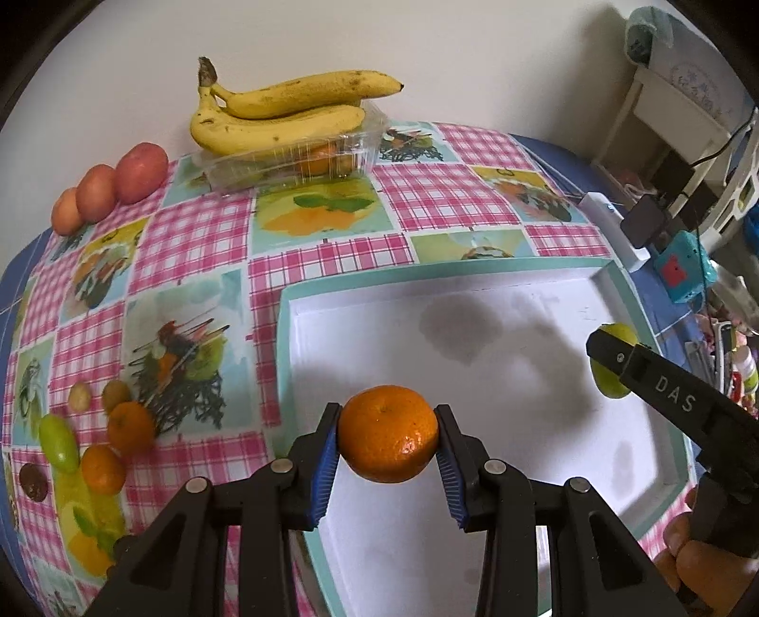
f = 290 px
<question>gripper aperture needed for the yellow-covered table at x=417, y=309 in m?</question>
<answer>not in frame</answer>
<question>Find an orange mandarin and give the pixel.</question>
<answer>x=388, y=433</answer>
